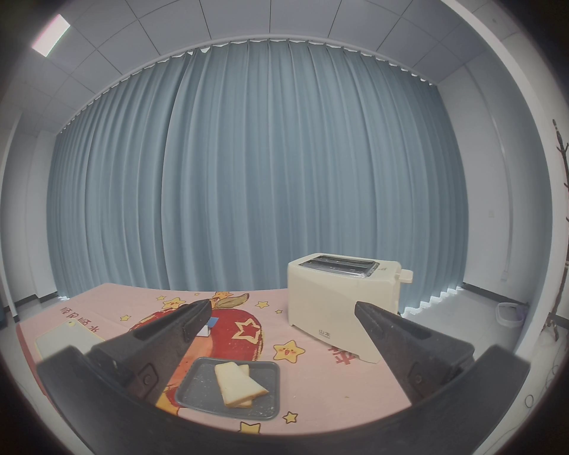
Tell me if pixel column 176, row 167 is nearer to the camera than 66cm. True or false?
false
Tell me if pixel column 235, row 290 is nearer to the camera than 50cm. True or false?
false
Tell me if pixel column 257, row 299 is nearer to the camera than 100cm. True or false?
true
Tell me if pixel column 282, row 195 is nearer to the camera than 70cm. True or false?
false
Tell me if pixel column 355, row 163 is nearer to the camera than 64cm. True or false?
false
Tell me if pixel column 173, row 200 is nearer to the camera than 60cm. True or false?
false
